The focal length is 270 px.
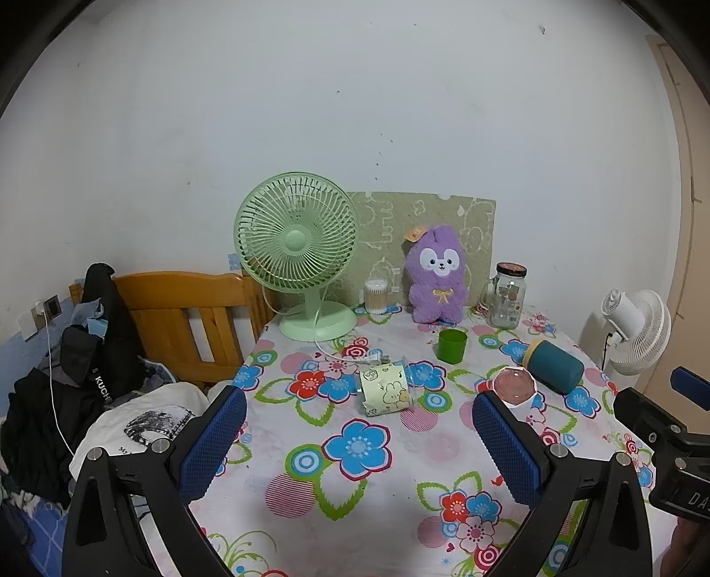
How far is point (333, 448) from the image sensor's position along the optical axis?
1.004 ft

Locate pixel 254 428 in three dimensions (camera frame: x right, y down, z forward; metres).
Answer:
(-0.141, 0.163, 0.329)

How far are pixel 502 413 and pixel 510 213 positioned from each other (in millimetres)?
677

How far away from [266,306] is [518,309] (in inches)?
23.68

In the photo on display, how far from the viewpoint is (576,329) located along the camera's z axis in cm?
72.1

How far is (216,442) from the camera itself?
0.079 meters

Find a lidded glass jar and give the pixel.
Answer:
(508, 295)

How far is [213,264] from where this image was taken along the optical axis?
65.6 centimetres

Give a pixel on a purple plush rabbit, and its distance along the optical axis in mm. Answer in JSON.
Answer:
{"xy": [437, 275], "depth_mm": 569}

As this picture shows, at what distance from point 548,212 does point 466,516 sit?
740 millimetres

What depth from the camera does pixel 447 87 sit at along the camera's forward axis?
1.542ft

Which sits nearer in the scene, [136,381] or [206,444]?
[206,444]

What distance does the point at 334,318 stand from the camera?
593 millimetres

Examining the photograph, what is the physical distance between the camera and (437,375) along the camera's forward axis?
429mm

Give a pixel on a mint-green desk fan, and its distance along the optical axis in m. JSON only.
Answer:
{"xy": [297, 248], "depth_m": 0.426}

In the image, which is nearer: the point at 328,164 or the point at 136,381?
the point at 328,164

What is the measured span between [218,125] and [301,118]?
0.221 metres

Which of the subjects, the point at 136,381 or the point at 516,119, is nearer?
the point at 516,119

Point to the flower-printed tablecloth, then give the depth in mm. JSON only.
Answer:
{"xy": [355, 488], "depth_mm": 251}

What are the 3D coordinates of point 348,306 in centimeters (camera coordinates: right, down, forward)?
(-2.3, -0.8, 70.2)

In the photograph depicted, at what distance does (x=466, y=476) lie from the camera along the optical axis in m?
0.252
